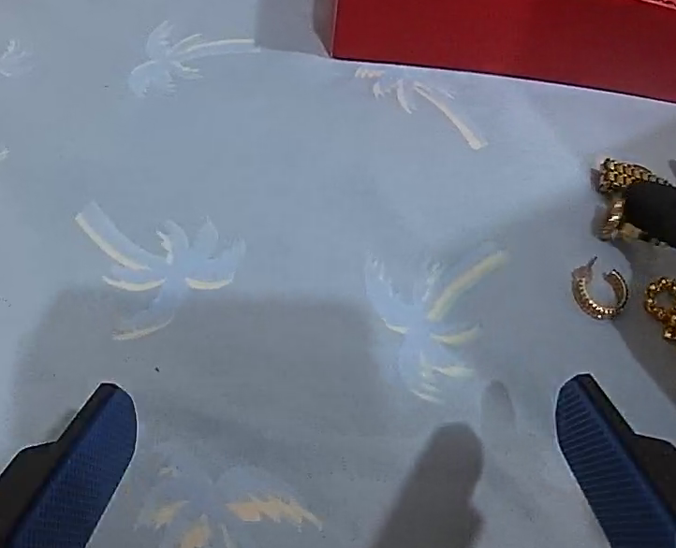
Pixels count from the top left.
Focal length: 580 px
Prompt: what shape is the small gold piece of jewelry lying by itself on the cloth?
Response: it's an open hoop, curved like a letter c.

Prompt: the depth at the spot at 436,57? A rough figure will do. Answer in a sentence.
Response: The spot at 436,57 has a depth from the camera of 20 centimeters.

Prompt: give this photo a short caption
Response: robot gripper over a jewelry-strewn tablecloth

Prompt: how far away is the red tray at pixel 529,55 from the spot at 461,455
A rough figure will do. Answer in a sentence.
Response: The spot at 461,455 and the red tray at pixel 529,55 are 15 centimeters apart.

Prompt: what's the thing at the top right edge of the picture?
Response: it looks like part of a red box.

Prompt: Estimate depth: the red tray at pixel 529,55. A rough figure will do. Answer in a sentence.
Response: The z-distance from the camera to the red tray at pixel 529,55 is 20 centimeters.

